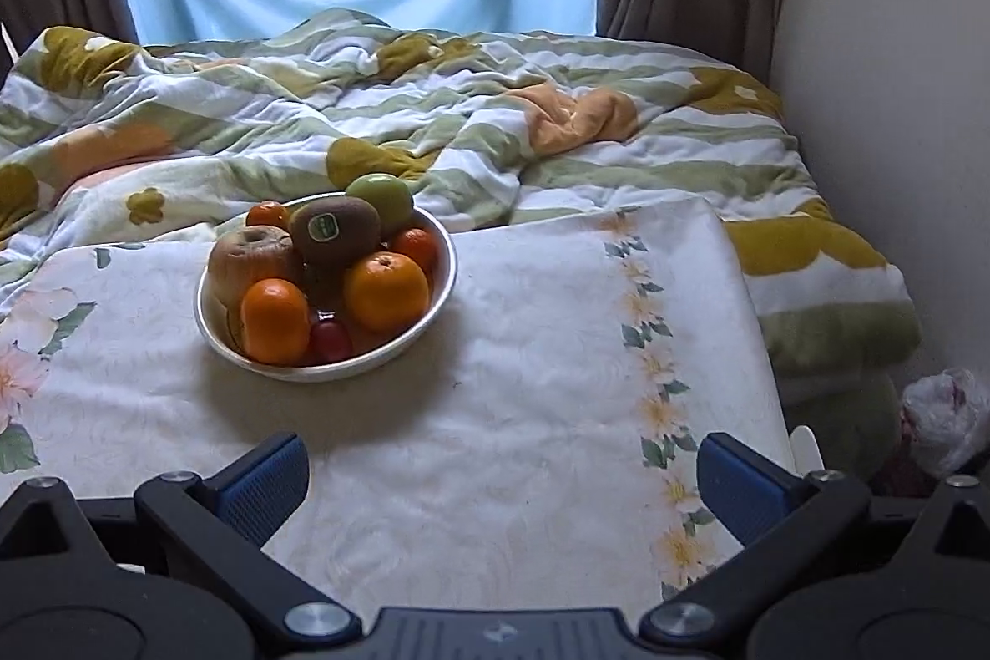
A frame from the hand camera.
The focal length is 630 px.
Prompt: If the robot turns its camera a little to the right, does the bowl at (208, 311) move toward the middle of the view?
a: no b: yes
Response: a

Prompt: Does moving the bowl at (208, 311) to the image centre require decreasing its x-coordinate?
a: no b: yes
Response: a

